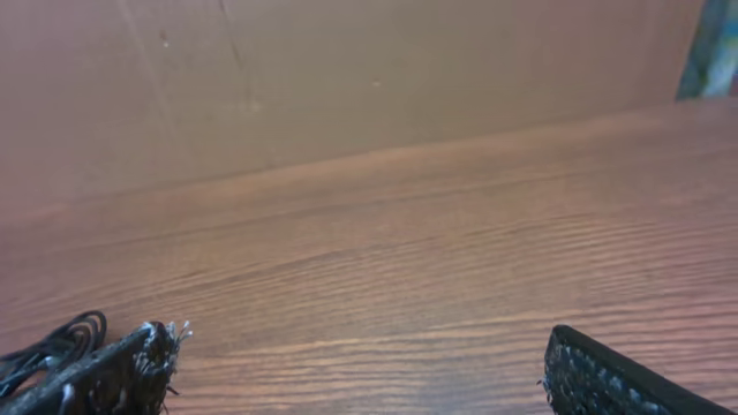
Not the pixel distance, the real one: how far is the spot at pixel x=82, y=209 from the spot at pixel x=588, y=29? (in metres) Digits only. 0.864
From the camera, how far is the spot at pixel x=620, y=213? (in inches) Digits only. 15.1
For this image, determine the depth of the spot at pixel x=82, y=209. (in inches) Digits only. 25.2
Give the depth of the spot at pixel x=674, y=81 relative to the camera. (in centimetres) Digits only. 58.2
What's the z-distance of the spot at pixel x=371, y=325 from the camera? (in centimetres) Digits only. 31.9
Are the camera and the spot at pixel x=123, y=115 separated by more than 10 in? Yes.
